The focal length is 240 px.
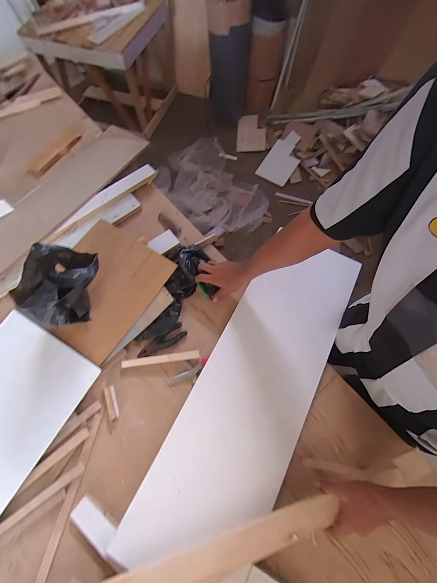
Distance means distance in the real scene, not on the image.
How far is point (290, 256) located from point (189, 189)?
58.25 inches

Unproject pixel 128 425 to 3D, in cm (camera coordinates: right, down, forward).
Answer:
(-23.2, 34.4, 61.3)

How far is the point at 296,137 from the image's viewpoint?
173.1 centimetres

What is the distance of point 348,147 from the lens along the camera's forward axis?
5.280 feet

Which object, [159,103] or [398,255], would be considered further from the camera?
[159,103]

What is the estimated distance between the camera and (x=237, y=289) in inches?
27.01

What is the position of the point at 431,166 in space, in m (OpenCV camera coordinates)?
(0.203, -0.119, 0.228)

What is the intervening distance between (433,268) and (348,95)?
1.762 metres

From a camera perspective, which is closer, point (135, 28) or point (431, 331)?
point (431, 331)

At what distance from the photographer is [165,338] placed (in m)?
0.680

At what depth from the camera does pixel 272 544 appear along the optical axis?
48.3 centimetres

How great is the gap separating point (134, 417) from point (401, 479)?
2.016ft

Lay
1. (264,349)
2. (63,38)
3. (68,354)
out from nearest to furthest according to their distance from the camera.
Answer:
(264,349)
(68,354)
(63,38)

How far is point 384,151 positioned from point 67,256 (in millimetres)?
619

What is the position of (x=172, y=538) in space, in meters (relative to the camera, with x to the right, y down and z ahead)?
(-0.093, 0.499, 0.482)

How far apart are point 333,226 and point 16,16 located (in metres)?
2.478

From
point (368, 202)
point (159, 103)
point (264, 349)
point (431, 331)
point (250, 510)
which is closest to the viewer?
point (431, 331)

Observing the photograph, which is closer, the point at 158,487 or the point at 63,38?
the point at 158,487

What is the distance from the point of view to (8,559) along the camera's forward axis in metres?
0.523

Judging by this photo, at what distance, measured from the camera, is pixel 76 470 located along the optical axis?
57.0 cm

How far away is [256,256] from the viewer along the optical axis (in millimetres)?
584

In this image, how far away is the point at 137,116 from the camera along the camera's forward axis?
209.0cm

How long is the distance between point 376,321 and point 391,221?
0.186 m
